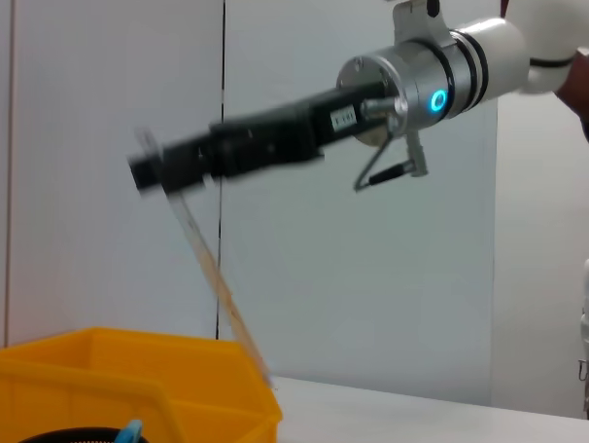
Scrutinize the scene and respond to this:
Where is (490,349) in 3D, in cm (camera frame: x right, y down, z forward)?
(26.2, 17.1, 80.3)

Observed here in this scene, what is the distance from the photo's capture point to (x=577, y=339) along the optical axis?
2173mm

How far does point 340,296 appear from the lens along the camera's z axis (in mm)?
859

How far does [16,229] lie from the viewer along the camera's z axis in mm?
543

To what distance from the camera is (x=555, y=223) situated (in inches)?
86.45

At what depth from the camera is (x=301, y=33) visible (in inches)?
34.29

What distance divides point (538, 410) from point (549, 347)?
0.238 meters

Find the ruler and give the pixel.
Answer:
(217, 280)

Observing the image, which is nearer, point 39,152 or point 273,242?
point 39,152

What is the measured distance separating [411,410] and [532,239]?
1.658 m

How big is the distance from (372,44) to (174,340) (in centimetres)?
50.8

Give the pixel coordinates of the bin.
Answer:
[129, 368]

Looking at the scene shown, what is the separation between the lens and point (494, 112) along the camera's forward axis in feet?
2.628

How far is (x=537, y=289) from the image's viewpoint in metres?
2.221

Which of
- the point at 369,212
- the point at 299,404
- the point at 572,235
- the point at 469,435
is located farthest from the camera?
the point at 572,235

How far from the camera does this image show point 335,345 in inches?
33.96

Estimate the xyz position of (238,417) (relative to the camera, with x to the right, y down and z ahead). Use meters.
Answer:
(-0.051, 0.178, 0.540)

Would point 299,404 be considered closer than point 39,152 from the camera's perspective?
No

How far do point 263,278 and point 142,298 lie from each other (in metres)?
0.216
